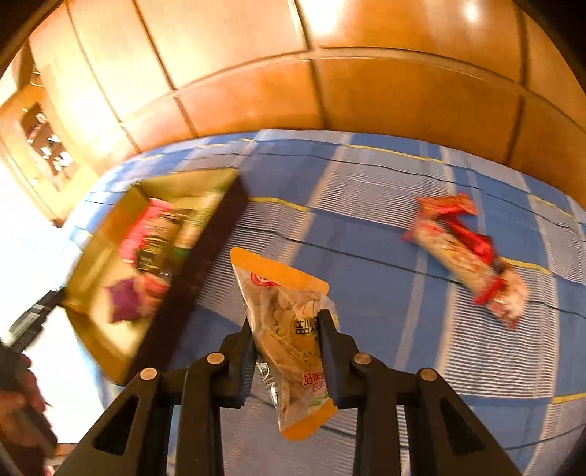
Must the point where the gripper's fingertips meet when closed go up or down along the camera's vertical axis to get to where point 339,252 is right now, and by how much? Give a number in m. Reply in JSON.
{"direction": "up", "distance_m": 0.039}

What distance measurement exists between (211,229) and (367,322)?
17.6 cm

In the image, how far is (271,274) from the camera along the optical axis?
0.380ft

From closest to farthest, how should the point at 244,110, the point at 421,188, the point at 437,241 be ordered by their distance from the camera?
1. the point at 437,241
2. the point at 421,188
3. the point at 244,110

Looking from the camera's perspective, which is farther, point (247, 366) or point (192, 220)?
point (192, 220)

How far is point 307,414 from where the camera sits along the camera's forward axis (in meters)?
0.095

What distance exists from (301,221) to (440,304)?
0.174 m

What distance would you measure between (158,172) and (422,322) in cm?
60.3

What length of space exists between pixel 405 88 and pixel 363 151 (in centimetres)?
15.2

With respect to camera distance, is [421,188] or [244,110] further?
[244,110]

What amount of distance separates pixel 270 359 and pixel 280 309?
2.5 cm

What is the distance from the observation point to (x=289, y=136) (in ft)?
1.253

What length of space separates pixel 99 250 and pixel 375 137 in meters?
0.540

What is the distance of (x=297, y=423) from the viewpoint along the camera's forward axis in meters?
0.094

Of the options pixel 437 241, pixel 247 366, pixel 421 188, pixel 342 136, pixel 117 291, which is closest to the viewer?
pixel 247 366

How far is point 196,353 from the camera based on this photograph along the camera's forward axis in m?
0.189

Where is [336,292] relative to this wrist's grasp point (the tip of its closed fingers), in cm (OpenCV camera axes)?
(4.3, -0.3, 7.3)

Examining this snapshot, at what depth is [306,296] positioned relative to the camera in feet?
0.381

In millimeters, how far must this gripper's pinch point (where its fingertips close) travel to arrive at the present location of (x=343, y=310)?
78

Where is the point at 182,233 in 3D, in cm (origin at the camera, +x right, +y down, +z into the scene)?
(-13.6, -2.9, 26.8)

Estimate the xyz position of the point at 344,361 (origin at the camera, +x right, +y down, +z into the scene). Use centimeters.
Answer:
(2.2, 4.1, 7.8)

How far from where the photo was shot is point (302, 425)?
9.5 centimetres

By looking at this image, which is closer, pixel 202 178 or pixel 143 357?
pixel 143 357

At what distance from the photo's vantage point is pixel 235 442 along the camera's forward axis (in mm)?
135

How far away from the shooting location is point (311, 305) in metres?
0.115

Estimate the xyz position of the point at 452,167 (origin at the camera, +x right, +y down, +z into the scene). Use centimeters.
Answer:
(25.0, -13.5, 25.8)

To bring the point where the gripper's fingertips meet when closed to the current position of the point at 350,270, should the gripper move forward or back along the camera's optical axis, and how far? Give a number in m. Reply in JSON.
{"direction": "forward", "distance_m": 0.082}
